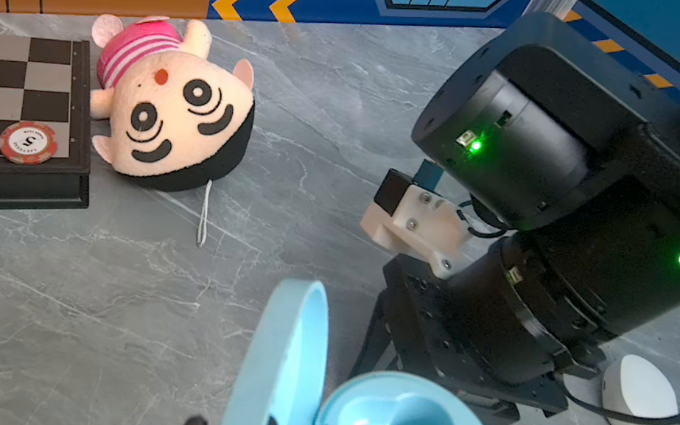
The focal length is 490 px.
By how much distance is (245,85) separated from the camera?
377 millimetres

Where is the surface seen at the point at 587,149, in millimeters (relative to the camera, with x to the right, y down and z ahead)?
(93, -25, 219)

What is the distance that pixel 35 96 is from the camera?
0.35m

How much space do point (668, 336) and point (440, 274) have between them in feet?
1.04

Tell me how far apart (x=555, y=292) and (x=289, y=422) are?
0.17m

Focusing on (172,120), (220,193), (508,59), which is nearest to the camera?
(508,59)

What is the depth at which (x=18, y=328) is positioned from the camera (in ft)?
0.92

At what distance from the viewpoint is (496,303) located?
0.26 metres

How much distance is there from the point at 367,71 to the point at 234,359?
40.6 cm

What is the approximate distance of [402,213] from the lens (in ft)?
1.11

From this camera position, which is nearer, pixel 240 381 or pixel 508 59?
pixel 240 381

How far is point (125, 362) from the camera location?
299 millimetres

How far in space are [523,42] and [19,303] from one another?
310 mm

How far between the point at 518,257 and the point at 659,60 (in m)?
0.69

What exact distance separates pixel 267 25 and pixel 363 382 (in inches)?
22.19

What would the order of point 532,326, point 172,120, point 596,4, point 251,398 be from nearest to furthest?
point 251,398 → point 532,326 → point 172,120 → point 596,4

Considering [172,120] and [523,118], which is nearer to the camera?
[523,118]

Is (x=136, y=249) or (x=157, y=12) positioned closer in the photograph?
(x=136, y=249)

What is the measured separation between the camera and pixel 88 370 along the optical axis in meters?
0.29

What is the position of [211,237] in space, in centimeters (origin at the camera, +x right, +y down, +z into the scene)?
(-10.3, 1.8, 38.2)

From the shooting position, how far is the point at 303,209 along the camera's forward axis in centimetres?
44.1

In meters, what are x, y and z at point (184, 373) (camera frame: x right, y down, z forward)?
(-0.101, 0.096, 0.312)

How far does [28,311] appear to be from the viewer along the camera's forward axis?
289mm
